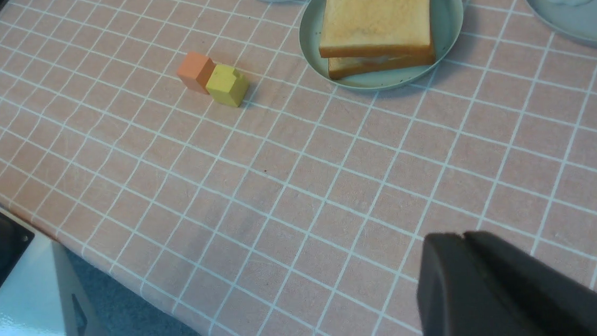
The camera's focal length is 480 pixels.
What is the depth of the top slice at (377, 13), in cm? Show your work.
Real size ≈ 11.5 cm
Endpoints: (324, 16), (429, 12)
Size in the image = √((429 - 324)² + (16 - 12)²) = 105 px
Distance from the camera = focal length × real size / size in the image = 480 × 11.5 / 105 = 52.6 cm
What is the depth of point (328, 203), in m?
0.515
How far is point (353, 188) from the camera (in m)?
0.513
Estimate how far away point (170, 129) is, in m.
0.628
